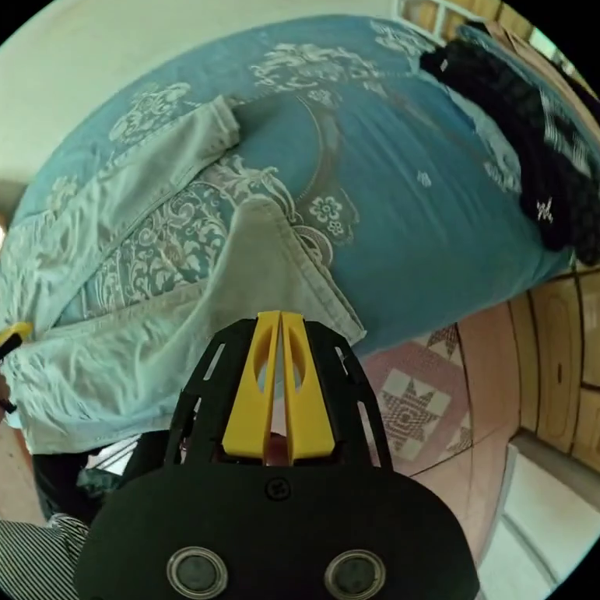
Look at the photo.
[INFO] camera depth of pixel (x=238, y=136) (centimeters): 31.2
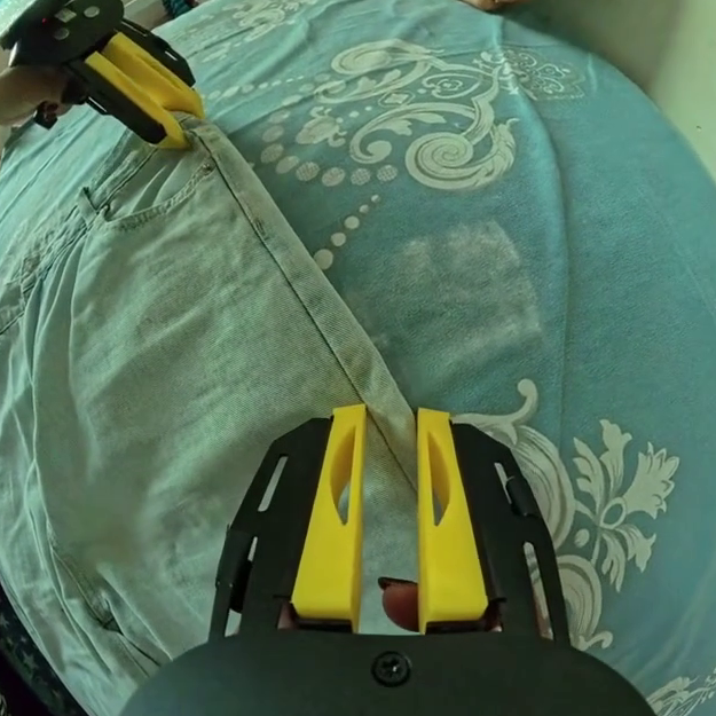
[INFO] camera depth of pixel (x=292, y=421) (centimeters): 20.4
